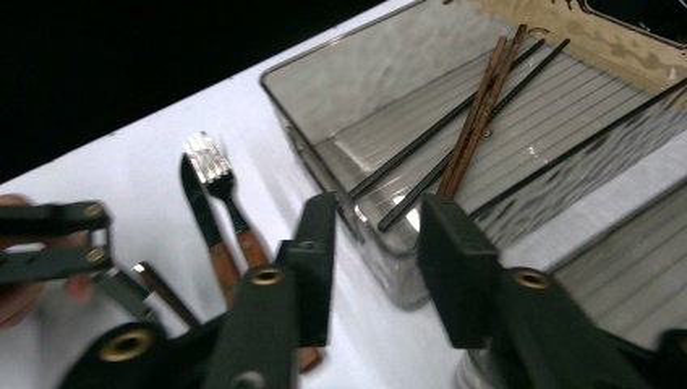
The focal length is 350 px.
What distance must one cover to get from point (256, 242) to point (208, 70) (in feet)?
0.89

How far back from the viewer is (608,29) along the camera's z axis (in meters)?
0.27

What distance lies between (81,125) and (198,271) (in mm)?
272

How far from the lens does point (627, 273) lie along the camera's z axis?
0.616ft

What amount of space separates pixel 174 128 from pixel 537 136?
307 millimetres

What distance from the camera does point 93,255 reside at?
164 millimetres

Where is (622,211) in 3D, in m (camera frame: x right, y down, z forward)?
(0.167, 0.010, 0.208)

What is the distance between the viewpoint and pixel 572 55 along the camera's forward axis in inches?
11.40

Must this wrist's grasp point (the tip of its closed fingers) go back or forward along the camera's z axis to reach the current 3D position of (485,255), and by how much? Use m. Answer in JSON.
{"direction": "back", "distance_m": 0.041}

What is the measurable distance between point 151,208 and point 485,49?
1.015 feet

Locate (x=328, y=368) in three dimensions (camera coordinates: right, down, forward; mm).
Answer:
(-8, 93, 188)

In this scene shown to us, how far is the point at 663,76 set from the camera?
0.25 meters

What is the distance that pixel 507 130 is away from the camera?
0.845 feet

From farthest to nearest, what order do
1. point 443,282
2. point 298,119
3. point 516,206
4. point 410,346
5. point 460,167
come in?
point 298,119
point 460,167
point 410,346
point 516,206
point 443,282

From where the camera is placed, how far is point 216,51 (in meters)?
0.41

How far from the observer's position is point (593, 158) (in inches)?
6.63

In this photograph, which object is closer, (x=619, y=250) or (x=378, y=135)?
(x=619, y=250)

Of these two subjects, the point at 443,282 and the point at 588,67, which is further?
the point at 588,67

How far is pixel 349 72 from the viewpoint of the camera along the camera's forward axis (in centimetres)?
25.4

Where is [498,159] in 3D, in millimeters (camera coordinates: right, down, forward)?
(108, -24, 245)

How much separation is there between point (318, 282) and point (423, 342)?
0.14 meters

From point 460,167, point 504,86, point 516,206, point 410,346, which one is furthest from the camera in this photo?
point 504,86

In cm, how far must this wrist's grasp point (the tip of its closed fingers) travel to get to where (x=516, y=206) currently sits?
8.0

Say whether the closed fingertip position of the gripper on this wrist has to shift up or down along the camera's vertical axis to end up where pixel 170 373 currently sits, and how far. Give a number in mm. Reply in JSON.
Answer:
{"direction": "down", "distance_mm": 23}

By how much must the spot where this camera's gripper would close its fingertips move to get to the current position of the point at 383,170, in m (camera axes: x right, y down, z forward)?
(0.020, -0.023, 0.139)

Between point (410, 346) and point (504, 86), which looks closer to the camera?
point (410, 346)

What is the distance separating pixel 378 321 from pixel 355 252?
0.151ft
